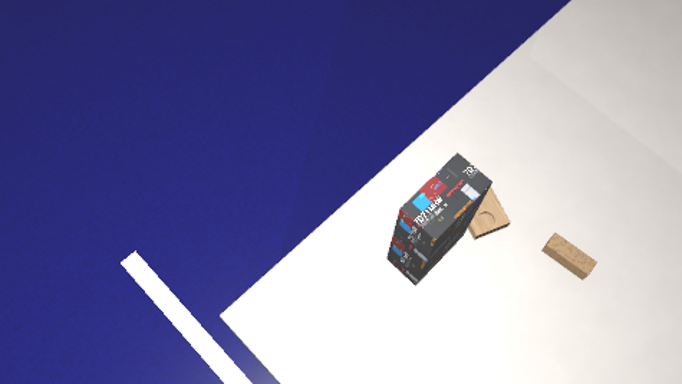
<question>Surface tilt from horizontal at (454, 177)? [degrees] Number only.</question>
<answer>0</answer>
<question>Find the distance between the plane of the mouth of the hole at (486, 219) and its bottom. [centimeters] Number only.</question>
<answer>0.8</answer>
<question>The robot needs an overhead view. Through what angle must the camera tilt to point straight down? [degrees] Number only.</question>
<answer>24</answer>
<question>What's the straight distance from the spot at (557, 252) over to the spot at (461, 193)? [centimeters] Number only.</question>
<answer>29.4</answer>
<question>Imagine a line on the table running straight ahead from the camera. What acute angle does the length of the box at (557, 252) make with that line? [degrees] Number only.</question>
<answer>53</answer>
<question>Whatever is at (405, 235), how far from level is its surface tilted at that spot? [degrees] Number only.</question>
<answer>90</answer>
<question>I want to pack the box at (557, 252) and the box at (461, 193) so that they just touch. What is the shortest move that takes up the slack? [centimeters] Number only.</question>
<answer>14.5</answer>
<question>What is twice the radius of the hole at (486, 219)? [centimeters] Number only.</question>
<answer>3.1</answer>
